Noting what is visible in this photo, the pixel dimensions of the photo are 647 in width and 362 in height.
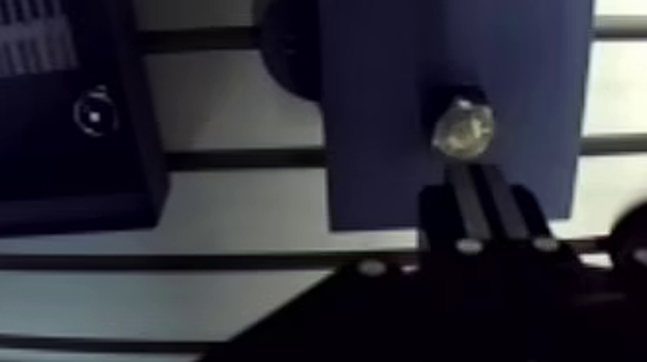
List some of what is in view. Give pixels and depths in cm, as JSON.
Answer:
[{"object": "blue block", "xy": [398, 20], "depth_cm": 19.1}]

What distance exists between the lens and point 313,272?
0.321 metres

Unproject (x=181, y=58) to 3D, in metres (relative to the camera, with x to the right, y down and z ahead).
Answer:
(-0.052, -0.045, 0.271)

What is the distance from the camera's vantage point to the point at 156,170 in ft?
0.910

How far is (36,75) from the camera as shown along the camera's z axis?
0.873 ft

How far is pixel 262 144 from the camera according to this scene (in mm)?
289

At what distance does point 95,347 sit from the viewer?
1.146ft

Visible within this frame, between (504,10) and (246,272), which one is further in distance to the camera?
(246,272)

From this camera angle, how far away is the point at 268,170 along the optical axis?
295 mm

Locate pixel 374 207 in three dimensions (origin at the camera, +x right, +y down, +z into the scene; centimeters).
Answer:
(1.5, 0.8, 21.9)

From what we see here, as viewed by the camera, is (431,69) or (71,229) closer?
(431,69)

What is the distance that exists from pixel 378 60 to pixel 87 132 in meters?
0.124

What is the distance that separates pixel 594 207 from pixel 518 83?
0.415 ft

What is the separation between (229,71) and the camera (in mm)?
274

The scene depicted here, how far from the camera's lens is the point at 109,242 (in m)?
0.314

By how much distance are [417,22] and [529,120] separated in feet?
0.142

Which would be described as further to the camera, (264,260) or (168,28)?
(264,260)

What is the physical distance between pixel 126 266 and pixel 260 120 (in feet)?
0.314
